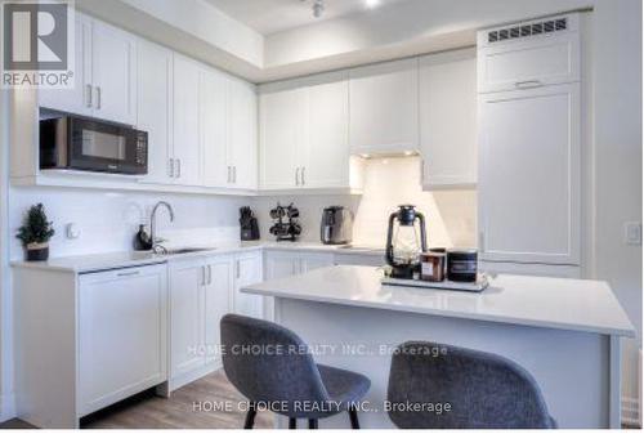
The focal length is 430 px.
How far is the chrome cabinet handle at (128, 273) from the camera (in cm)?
259.0
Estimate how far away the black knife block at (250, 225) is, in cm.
443.9
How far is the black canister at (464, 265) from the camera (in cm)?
174.7
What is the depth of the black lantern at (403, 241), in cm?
188.0
